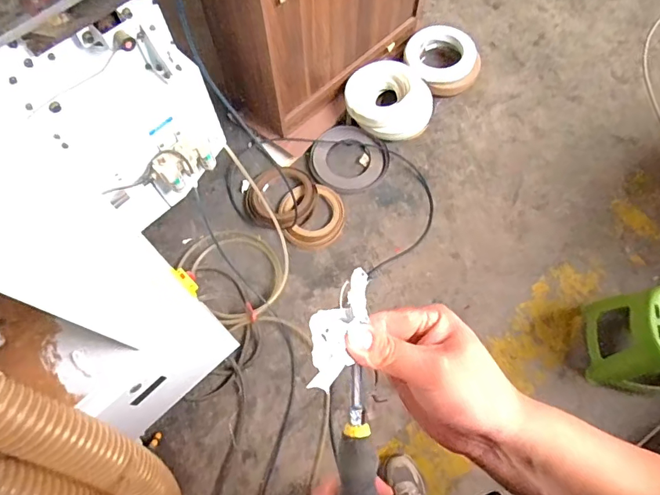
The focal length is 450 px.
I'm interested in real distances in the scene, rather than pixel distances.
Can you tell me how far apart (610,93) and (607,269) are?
0.96m

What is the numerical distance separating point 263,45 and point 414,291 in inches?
37.02

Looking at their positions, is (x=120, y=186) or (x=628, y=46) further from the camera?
(x=628, y=46)

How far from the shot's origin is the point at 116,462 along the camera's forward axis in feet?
2.96

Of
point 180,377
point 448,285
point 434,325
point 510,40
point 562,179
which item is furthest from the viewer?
point 510,40

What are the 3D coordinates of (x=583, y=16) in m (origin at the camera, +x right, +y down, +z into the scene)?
(1.315, -1.201, 2.320)

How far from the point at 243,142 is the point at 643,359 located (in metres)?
1.52

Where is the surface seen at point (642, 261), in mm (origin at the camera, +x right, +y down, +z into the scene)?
(1127, 51, 1613)

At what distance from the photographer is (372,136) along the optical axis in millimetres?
1820

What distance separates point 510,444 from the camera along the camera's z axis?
0.30 meters

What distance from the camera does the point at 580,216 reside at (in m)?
1.65

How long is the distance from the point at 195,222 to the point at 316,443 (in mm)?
911

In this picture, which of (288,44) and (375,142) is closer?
(288,44)

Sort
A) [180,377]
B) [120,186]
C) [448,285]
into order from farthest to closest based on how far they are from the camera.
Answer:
[448,285], [120,186], [180,377]

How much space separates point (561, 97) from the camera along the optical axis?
201.3 centimetres

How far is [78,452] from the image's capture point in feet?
2.76

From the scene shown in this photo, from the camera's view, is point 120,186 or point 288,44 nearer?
point 120,186

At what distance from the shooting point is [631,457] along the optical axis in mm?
321

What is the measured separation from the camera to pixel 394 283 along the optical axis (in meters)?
1.56

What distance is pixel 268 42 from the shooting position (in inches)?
53.79

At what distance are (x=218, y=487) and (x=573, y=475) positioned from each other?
129.7 centimetres

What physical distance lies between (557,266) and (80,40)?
163.4cm

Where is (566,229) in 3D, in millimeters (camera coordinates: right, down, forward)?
(875, -65, 1653)
